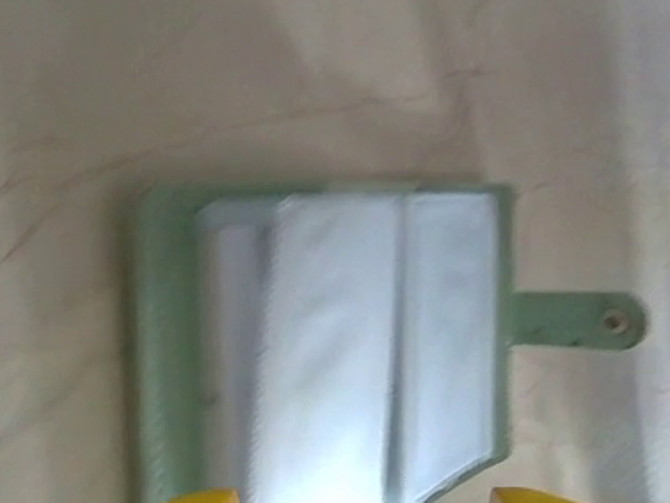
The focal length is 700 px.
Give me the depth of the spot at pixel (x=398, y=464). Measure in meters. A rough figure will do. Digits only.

0.20

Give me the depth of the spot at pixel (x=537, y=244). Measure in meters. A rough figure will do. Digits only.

0.29

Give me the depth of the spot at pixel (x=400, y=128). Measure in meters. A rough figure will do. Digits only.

0.21

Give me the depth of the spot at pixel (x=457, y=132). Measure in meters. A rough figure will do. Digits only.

0.24

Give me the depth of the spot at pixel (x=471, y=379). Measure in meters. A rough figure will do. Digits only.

0.24

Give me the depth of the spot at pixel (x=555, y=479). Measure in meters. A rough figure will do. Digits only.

0.32

